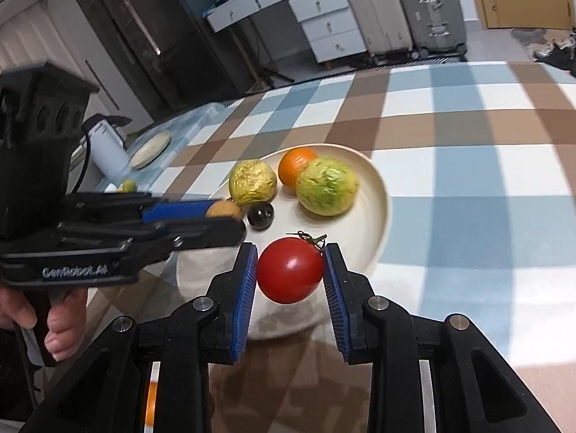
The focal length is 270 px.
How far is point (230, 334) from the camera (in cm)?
7.0
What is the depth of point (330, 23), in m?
1.45
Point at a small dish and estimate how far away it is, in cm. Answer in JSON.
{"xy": [152, 145], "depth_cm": 92.2}
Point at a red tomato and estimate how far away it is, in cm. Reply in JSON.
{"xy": [289, 270], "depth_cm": 11.5}
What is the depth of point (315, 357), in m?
0.15
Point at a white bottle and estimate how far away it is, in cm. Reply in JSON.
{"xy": [110, 150], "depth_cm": 96.4}
